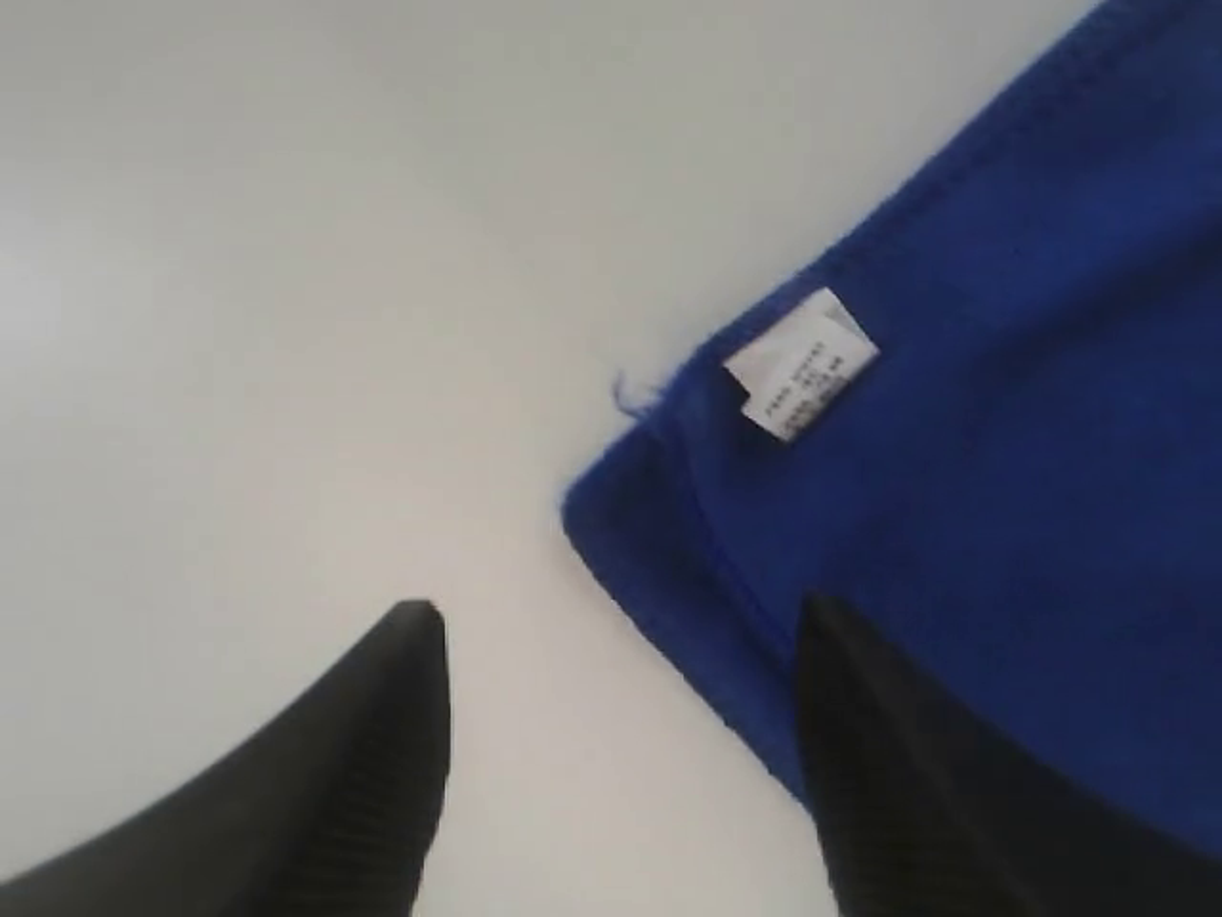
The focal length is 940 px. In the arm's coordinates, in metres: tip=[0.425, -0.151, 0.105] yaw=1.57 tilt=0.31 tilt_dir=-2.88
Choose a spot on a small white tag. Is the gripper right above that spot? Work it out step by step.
Small white tag: at (802, 365)
Spot straight below the gripper: (646, 538)
Offset right in the image ≈ 0.032 m
Offset up in the image ≈ 0.037 m
Image right, in the arm's axes = (cos(yaw), sin(yaw)) = (cos(1.57), sin(1.57)) = (0.001, 1.000)
Image up, in the arm's axes = (-sin(yaw), cos(yaw)) = (-1.000, 0.001)
Move = offset right × image right + offset up × image up = 0.032 × (0.001, 1.000) + 0.037 × (-1.000, 0.001) = (-0.037, 0.032) m
Goal = tip + move = (0.425, -0.151) + (-0.037, 0.032) = (0.388, -0.119) m
Length of the move = √((-0.037)² + 0.032²) = 0.049 m
Lined up (within 0.02 m)? 0.049 ≥ 0.02, so no
